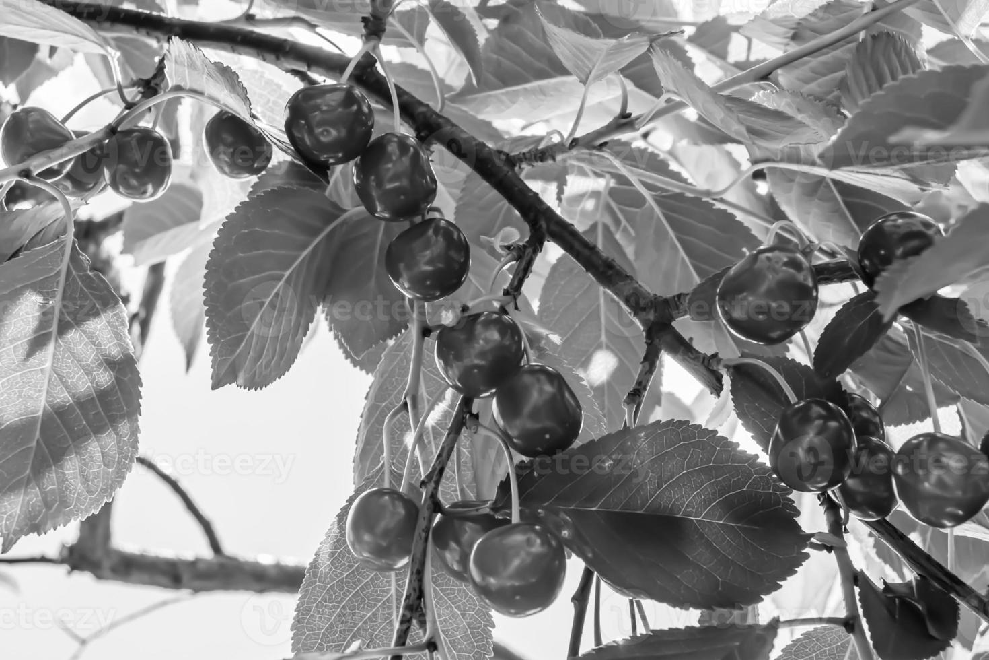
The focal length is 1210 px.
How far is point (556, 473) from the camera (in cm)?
24.8
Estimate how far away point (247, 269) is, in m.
0.297
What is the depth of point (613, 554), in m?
0.237
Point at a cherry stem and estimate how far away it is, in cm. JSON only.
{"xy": [927, 377], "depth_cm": 25.3}
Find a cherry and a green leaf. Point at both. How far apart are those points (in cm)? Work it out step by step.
Cherry: at (768, 295), depth ≈ 24.0 cm
Green leaf: at (671, 516), depth ≈ 24.2 cm
Gap in the image plane ≈ 4.8 cm
Depth gap = 24.2 − 24.0 = 0.2 cm
Total distance = √(gap in the image plane² + depth gap²) = √(4.8² + 0.2²) = 4.8 cm
